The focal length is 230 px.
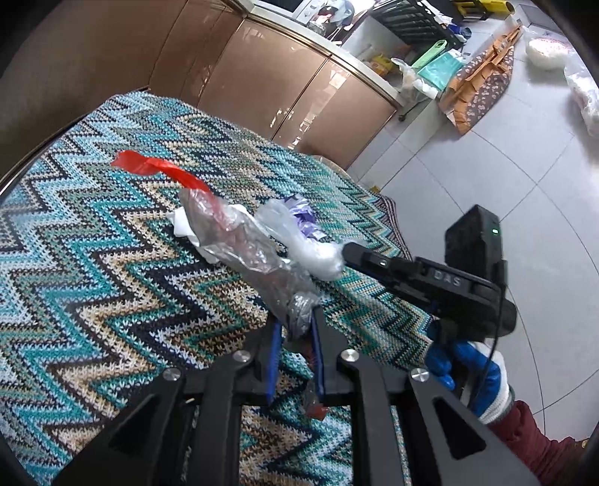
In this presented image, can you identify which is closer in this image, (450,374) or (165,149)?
(450,374)

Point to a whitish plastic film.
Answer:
(314, 254)

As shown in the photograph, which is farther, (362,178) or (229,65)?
(362,178)

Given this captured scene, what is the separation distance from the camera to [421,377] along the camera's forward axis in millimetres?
61

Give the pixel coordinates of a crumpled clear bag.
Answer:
(239, 243)

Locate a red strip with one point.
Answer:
(157,168)

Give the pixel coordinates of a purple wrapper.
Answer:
[299, 213]

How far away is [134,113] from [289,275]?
31.9 cm

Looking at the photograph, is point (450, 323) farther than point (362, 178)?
No

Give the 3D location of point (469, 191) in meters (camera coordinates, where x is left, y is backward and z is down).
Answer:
(-0.649, -0.660, -0.225)

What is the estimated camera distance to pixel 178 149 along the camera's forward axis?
0.230 meters

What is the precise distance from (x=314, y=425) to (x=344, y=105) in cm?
121.0

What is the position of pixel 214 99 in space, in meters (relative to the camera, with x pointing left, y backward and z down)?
(0.408, -0.907, -0.754)

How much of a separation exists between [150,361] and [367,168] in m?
1.178

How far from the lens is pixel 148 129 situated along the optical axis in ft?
0.715

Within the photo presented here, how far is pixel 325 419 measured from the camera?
0.140 meters

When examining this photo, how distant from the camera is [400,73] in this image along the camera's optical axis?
977 mm

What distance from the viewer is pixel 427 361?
0.172 metres

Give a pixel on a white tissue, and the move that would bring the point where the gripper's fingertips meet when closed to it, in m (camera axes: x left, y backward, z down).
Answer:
[181,224], offset (0.088, -0.029, -0.055)

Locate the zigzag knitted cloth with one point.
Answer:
[93, 280]

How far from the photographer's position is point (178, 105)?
27.3 centimetres

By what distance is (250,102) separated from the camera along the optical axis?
94.0 cm
